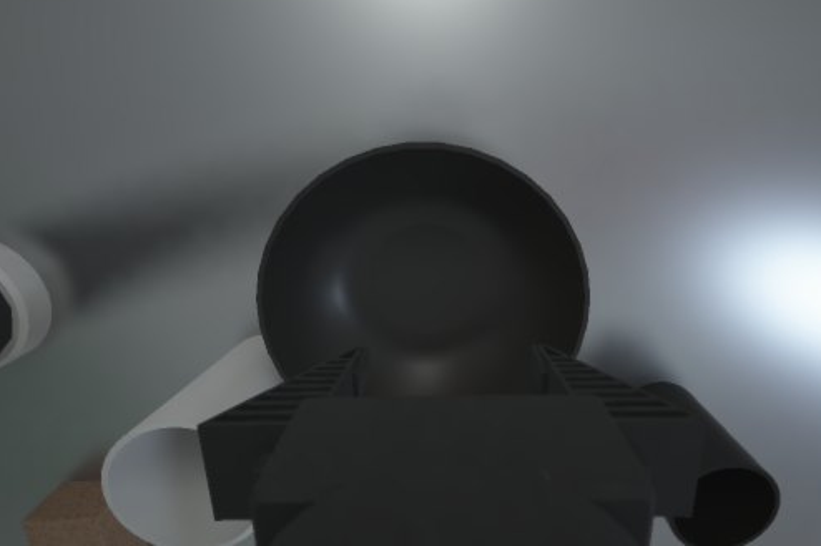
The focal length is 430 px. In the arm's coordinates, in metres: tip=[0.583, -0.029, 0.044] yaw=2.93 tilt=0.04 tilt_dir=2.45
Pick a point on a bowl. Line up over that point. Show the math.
Bowl: pixel (424, 273)
Where the gripper would land: (442, 260)
Gap right in the image: about -0.012 m
Gap up in the image: about -0.008 m
Image right, in the arm's axes = (cos(yaw), sin(yaw)) = (cos(2.93), sin(2.93)) = (-0.978, 0.210)
Image up, in the arm's axes = (-sin(yaw), cos(yaw)) = (-0.210, -0.978)
Move = gap right * image right + gap up * image up = -0.012 * (-0.978, 0.210) + (-0.008) * (-0.210, -0.978) = (0.013, 0.005) m
New position = tip + move = (0.583, -0.029) + (0.013, 0.005) = (0.596, -0.024) m
Distance to move = sqrt(0.013^2 + 0.005^2) = 0.014 m
Already lined up (within 0.02 m)? 0.014 < 0.02, so yes
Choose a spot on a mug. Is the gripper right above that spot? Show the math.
Mug: pixel (727, 492)
Where the gripper would land: (442, 260)
Gap right in the image: about 0.186 m
Gap up in the image: about -0.148 m
Image right, in the arm's axes = (cos(yaw), sin(yaw)) = (cos(2.93), sin(2.93)) = (-0.978, 0.210)
Image up, in the arm's axes = (-sin(yaw), cos(yaw)) = (-0.210, -0.978)
Move = gap right * image right + gap up * image up = 0.186 * (-0.978, 0.210) + (-0.148) * (-0.210, -0.978) = (-0.151, 0.184) m
New position = tip + move = (0.583, -0.029) + (-0.151, 0.184) = (0.432, 0.155) m
Distance to move = sqrt((-0.151)^2 + 0.184^2) = 0.238 m
Lined up (within 0.02 m)? 0.238 >= 0.02, so no
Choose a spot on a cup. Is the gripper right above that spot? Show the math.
Cup: pixel (170, 460)
Where the gripper would land: (442, 260)
Gap right in the image: about -0.154 m
Gap up in the image: about -0.092 m
Image right, in the arm's axes = (cos(yaw), sin(yaw)) = (cos(2.93), sin(2.93)) = (-0.978, 0.210)
Image up, in the arm's axes = (-sin(yaw), cos(yaw)) = (-0.210, -0.978)
Move = gap right * image right + gap up * image up = -0.154 * (-0.978, 0.210) + (-0.092) * (-0.210, -0.978) = (0.170, 0.058) m
New position = tip + move = (0.583, -0.029) + (0.170, 0.058) = (0.753, 0.029) m
Distance to move = sqrt(0.170^2 + 0.058^2) = 0.180 m
Lined up (within 0.02 m)? 0.180 >= 0.02, so no
